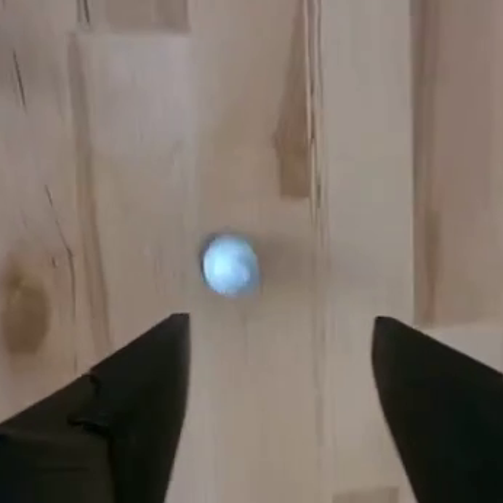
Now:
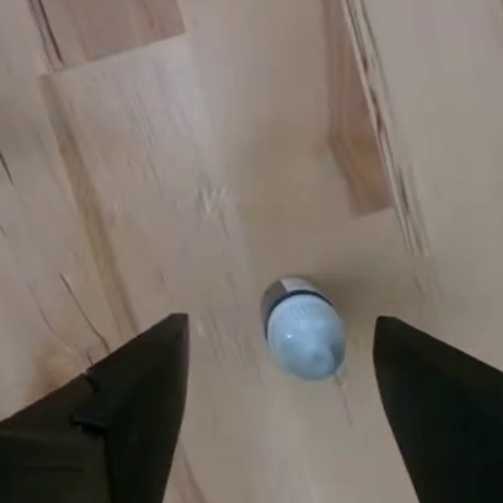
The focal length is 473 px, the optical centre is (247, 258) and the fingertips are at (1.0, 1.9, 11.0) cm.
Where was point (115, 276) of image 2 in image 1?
[91, 201]
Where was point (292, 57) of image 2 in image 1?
[262, 74]
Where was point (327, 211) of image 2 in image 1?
[262, 190]
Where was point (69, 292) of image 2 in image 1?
[49, 204]
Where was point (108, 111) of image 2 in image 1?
[116, 74]
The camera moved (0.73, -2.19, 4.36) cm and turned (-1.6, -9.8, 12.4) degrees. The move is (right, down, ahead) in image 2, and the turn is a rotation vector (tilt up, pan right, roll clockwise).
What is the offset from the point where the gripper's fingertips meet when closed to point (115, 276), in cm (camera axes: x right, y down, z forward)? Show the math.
Same point in image 1: (91, 201)
Lens distortion: small
Corrected for the turn = (91, 201) rotated by (1.6, 9.8, -12.4) degrees = (166, 215)
Disparity in y = 215 − 276 = -61 px
Pixels from centre = 215 − 258 = -43 px
Depth = (focal length × move down − pixels from centre × move ahead) / disparity = (473 × (-2.19) − (-43) × 4.36) / (-61) = (-1035.87 − (-187.48)) / (-61) = -848.39 / (-61) = 13.9 cm
Right of the camera = (x − centre x) × depth / focal length = (115 − 247) × 13.9 / 473 = -3.9 cm
Down from the camera = (y − centre y) × depth / focal length = (276 − 258) × 13.9 / 473 = 0.5 cm
Offset = (right, down, depth) − fingertips = (-3.9, 0.5, 13.9) − (1.0, 1.9, 11.0) = (-4.9, -1.4, 2.9) cm
Between the fingers? no
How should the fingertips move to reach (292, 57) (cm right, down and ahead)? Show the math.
Same point in image 1: (262, 74)
Lens distortion: small, but the parallax is too slight for a reliable depth
Depth by eye ≈ 13.2 cm
Right of the camera = (x − centre x) × depth / focal length = (292 − 247) × 13.2 / 473 = 1.3 cm
Down from the camera = (y − centre y) × depth / focal length = (57 − 258) × 13.2 / 473 = -5.6 cm
Offset = (right, down, depth) − fingertips = (1.3, -5.6, 13.2) − (1.0, 1.9, 11.0) = (0.3, -7.5, 2.2) cm
Between the fingers? no
